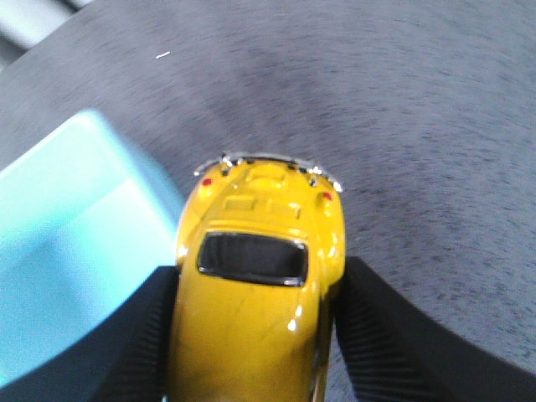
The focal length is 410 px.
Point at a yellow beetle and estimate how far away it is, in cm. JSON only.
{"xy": [261, 239], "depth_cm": 9.7}
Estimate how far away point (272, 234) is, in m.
0.10
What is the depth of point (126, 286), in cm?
36.6
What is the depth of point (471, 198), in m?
0.33
